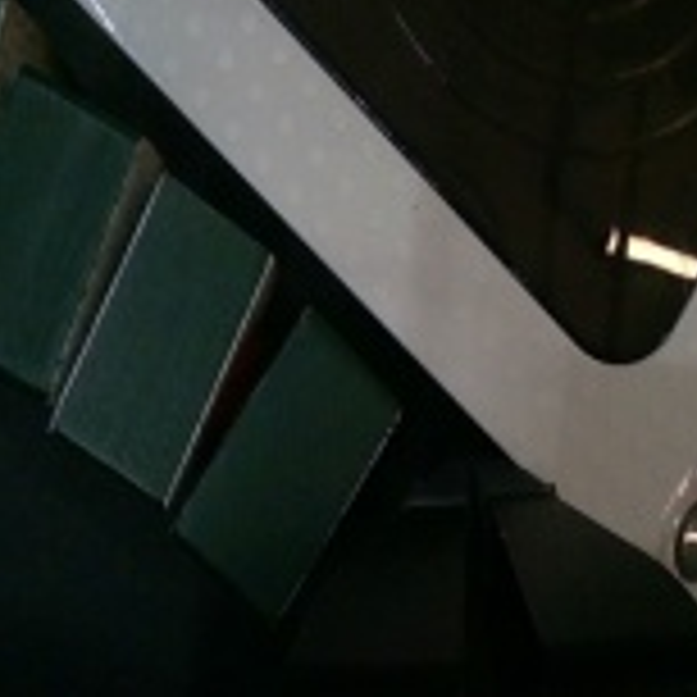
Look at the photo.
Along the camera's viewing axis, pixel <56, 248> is 12 centimetres out.
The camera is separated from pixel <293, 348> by 12 centimetres.
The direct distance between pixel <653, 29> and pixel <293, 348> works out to 8 centimetres.
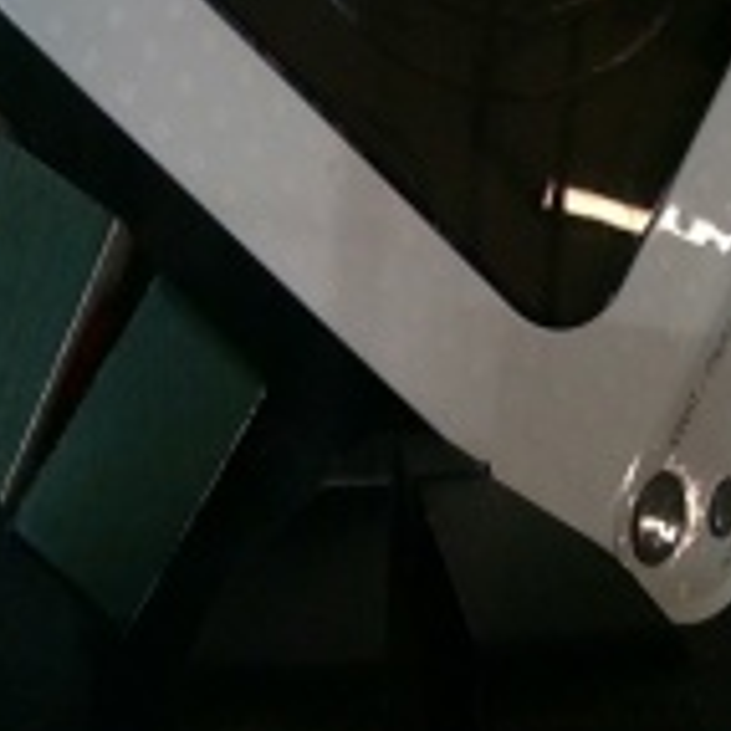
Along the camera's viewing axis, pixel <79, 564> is 12 centimetres out.
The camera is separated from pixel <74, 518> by 12 centimetres.
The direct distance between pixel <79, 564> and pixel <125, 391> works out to 2 centimetres.
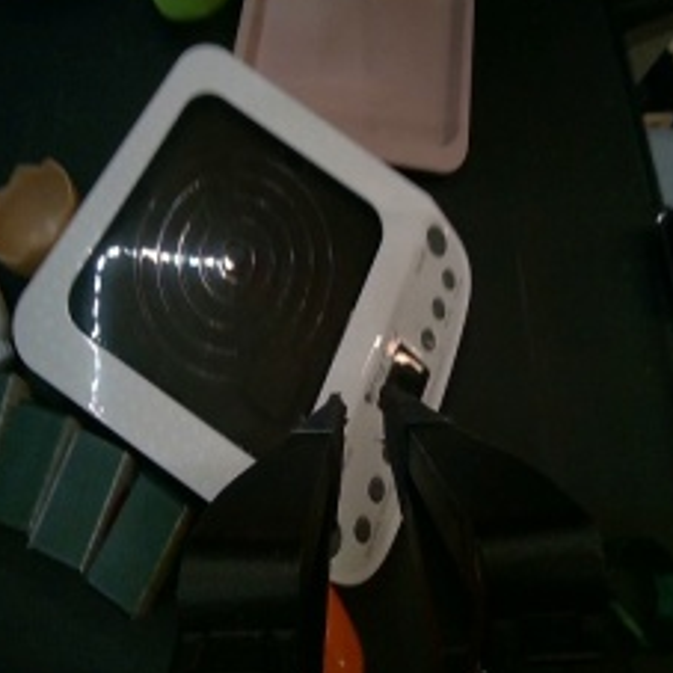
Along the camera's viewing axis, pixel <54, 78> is 27 centimetres out.
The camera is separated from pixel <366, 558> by 19 centimetres.
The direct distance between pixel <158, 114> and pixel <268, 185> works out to 6 centimetres.
